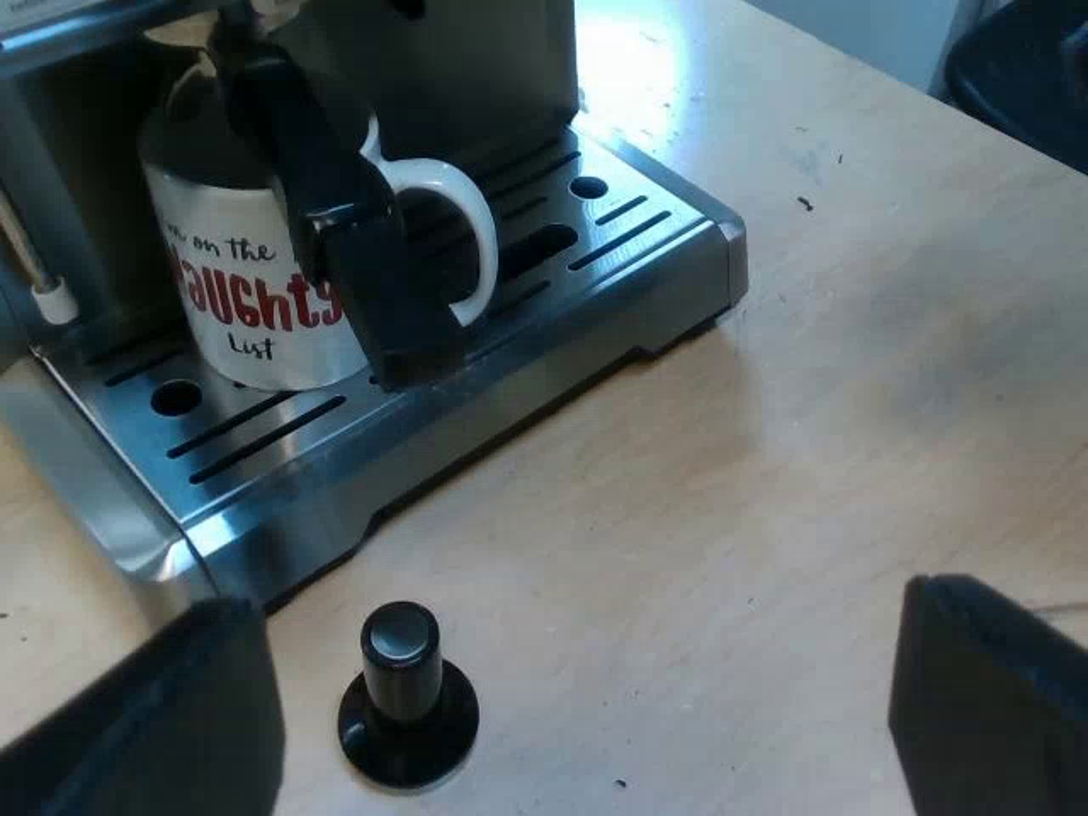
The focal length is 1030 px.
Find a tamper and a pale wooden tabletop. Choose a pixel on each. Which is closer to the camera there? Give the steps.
Tamper: pixel (405, 689), depth ≈ 32.8 cm
Pale wooden tabletop: pixel (816, 444), depth ≈ 47.3 cm
Comparison: 32.8 < 47.3
Answer: tamper
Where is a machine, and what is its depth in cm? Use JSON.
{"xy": [560, 340], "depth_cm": 43.8}
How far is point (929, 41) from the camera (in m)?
1.33
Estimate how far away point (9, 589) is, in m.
0.40
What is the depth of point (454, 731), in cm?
36.4
